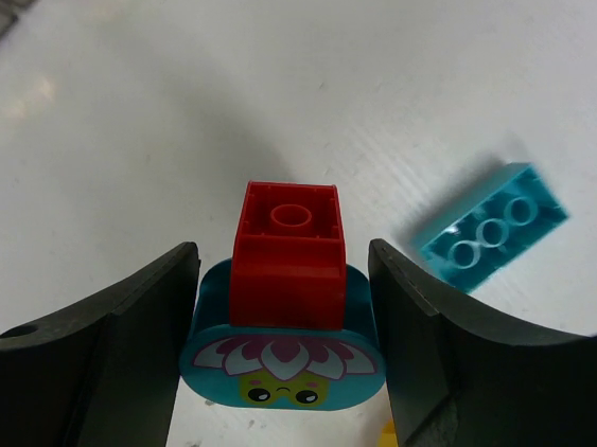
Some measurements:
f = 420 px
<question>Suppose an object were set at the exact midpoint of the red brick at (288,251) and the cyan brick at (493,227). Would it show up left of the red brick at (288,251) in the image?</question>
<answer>no</answer>
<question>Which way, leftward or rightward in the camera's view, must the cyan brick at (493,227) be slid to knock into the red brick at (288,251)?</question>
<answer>leftward</answer>
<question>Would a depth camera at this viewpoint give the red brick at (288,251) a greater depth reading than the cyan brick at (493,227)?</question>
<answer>no</answer>
